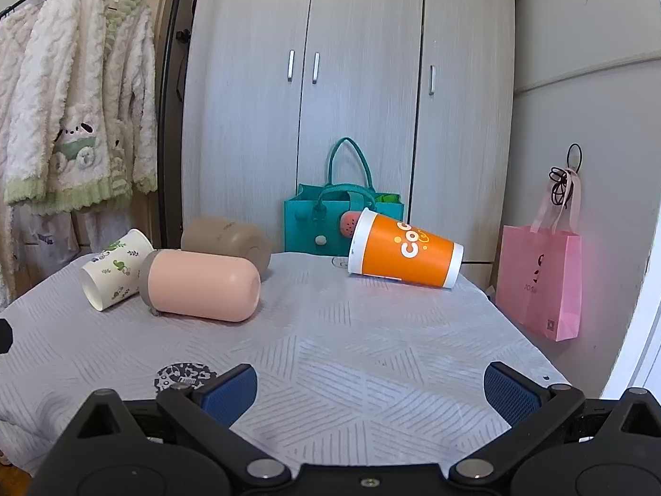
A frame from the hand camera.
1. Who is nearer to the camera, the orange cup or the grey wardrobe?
The orange cup.
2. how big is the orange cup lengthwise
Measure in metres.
0.134 meters.
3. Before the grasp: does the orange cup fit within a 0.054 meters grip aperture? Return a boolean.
False
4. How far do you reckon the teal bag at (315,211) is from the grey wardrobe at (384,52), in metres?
0.546 meters.
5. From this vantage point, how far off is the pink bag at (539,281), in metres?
0.831 meters.
